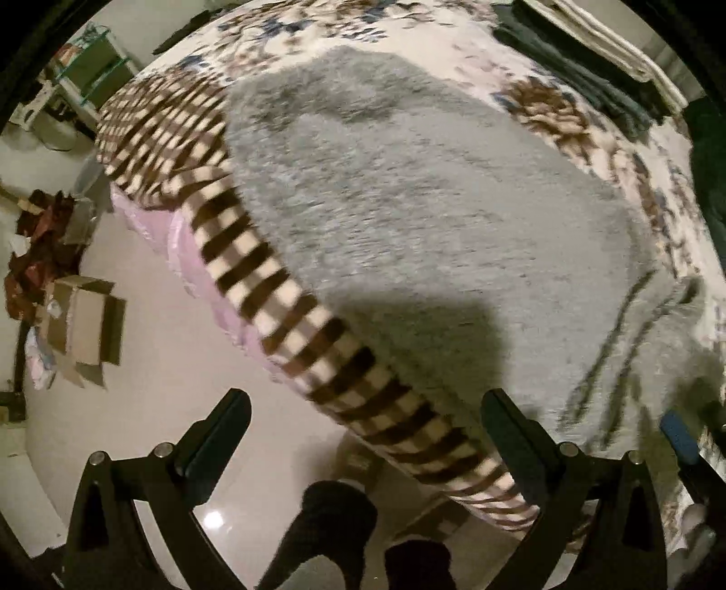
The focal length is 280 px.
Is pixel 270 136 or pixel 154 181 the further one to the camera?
pixel 154 181

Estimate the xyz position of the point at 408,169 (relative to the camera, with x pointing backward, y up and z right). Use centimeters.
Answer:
(-17.3, 9.5, 3.0)

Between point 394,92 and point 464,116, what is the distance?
6.4cm

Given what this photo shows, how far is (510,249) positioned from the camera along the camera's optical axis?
6.71 inches

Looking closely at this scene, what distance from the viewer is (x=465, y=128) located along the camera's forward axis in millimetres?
186

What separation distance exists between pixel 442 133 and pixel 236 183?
0.16m

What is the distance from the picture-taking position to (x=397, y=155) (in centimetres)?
17.5

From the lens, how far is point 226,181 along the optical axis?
19.2 cm

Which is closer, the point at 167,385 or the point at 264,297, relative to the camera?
the point at 264,297

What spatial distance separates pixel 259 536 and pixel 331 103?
1.00 meters

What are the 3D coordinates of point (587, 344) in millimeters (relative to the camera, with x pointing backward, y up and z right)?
(-163, -28, 172)

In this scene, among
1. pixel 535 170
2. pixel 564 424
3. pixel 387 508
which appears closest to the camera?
pixel 564 424

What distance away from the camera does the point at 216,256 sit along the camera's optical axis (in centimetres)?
19.1

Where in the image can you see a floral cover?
[567,114]

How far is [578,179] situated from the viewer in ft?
0.61

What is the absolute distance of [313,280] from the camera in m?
0.17

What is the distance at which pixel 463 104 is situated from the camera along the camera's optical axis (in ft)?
0.62

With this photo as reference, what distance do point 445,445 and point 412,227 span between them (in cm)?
15.4

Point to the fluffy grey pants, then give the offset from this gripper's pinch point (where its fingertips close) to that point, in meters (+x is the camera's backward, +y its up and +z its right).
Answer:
(436, 218), offset (-0.039, 0.093, 0.046)
